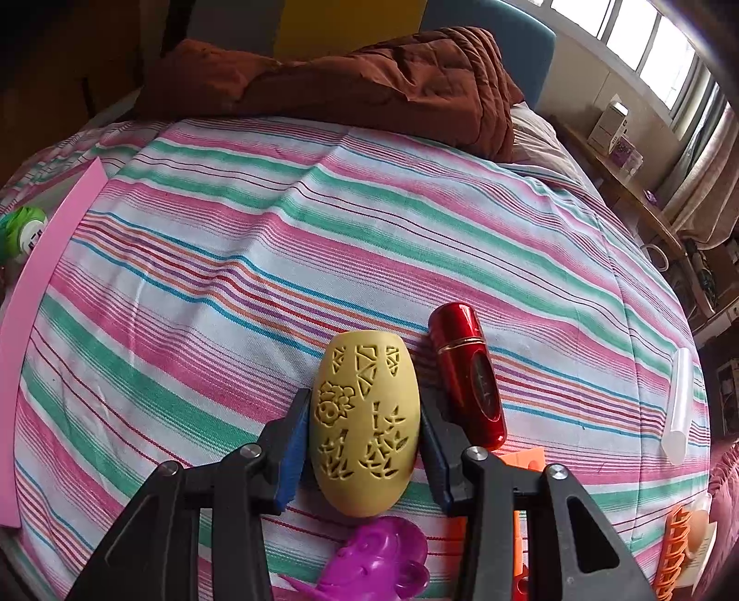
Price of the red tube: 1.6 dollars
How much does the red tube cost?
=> The red tube costs 1.6 dollars.
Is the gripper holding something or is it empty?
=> Holding something
Ranking the magenta plastic toy at (x=379, y=564) and the spot at pixel (x=317, y=329) by distance from the camera, which comes out farther?
=> spot at pixel (x=317, y=329)
Give me the depth of the yellow carved egg-shaped case at (x=365, y=426). In centimetres, please. Number only.
=> 9.3
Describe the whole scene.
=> A black two-fingered gripper is over a bed covered with a striped sheet, holding a yellow oval object. Several small items lie around it, including a shiny red tube and a magenta plastic object. A bunched-up brown cover is at the far end of the bed, with a window and a cluttered shelf to the right.
Which is farther away in this picture, the spot at pixel (x=547, y=144) or the red metallic tube at (x=467, y=375)?
=> spot at pixel (x=547, y=144)
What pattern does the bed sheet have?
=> Multicolored stripes
What distance separates the spot at pixel (x=132, y=221) from the camera? In centimetres, please. Number only.
=> 14.4
